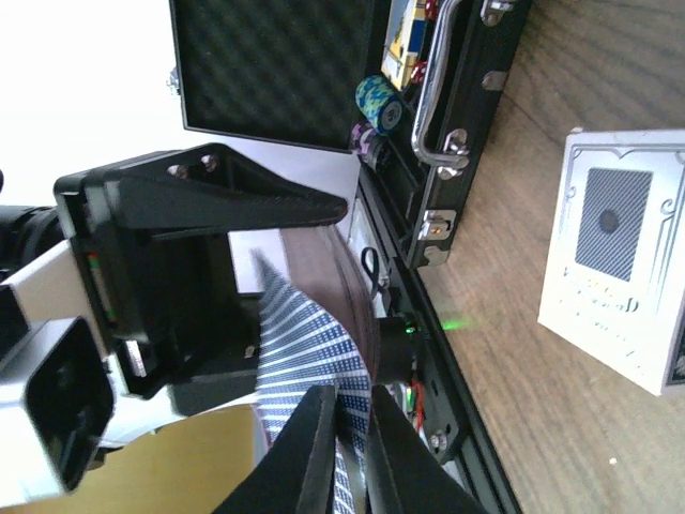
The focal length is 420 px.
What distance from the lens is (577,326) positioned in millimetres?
177

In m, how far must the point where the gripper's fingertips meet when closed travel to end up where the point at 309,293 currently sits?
0.03

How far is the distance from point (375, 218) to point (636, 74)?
1.274ft

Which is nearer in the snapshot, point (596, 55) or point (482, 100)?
point (596, 55)

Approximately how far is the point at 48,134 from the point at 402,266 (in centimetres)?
47.0

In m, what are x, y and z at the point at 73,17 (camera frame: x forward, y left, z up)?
(0.442, 0.286, 0.256)

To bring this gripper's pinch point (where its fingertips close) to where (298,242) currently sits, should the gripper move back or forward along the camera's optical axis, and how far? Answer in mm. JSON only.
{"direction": "forward", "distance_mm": 39}

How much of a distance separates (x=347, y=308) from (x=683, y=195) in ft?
0.38

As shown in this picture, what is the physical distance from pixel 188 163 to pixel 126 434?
1.113ft

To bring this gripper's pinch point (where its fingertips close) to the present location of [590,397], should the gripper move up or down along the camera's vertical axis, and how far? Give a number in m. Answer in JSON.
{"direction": "down", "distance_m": 0.032}

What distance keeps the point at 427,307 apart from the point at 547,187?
185mm

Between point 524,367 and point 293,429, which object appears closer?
point 293,429

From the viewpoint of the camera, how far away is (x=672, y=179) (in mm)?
135

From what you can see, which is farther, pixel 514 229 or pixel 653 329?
pixel 514 229

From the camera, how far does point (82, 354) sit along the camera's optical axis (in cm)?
13.7

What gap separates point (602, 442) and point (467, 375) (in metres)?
0.13

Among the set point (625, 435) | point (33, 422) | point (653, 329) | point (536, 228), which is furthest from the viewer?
point (536, 228)

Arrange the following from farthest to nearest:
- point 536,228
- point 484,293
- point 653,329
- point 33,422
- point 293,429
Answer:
point 484,293, point 536,228, point 653,329, point 33,422, point 293,429

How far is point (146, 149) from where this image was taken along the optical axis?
0.54 metres

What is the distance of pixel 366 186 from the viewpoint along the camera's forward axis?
1.866 feet

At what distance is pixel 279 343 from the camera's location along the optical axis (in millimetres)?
129

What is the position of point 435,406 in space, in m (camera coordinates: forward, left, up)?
(0.347, -0.079, -0.125)

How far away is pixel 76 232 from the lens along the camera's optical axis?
154mm

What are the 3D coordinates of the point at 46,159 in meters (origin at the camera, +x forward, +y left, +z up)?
(0.539, 0.383, 0.128)

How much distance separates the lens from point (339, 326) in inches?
3.85

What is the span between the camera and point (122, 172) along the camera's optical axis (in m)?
0.14

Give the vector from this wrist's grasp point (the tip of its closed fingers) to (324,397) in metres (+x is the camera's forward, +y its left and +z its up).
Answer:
(-0.011, 0.005, 0.006)
